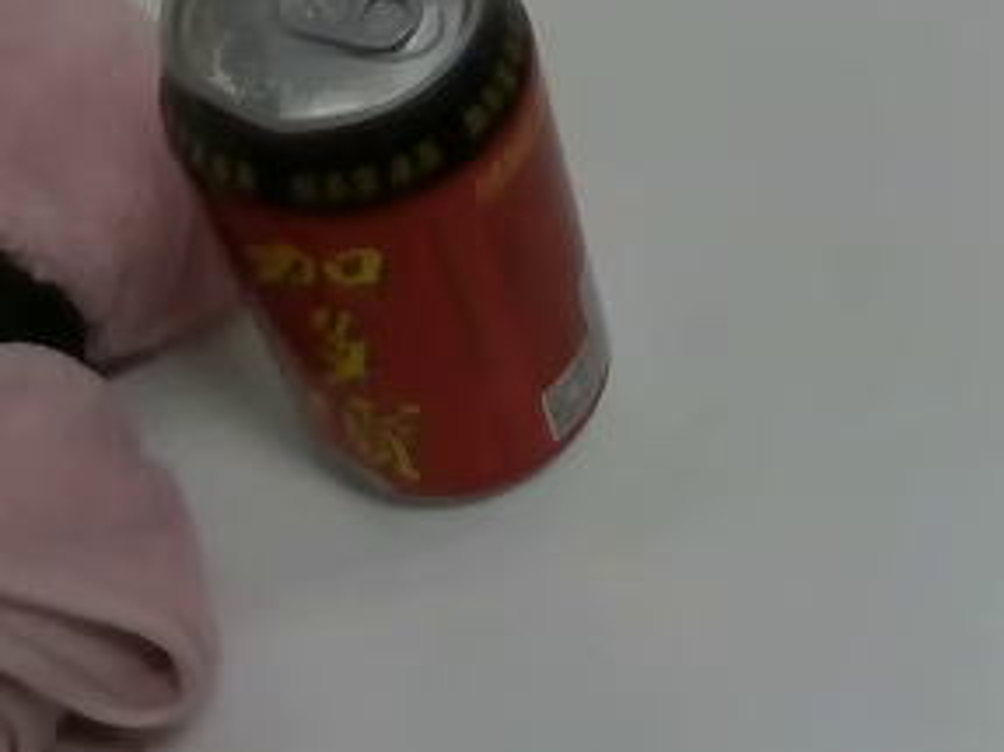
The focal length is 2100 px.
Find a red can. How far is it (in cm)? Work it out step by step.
Pixel: (386, 201)
Edges: (240, 268), (550, 115)
Size in the image = √((550 − 240)² + (268 − 115)²) = 346 px
Actual size ≈ 5.5 cm
Depth = focal length × actual size / size in the image = 2100 × 5.5 / 346 = 33.4 cm
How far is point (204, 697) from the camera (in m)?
0.383
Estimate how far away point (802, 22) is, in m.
0.479
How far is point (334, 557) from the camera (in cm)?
39.7
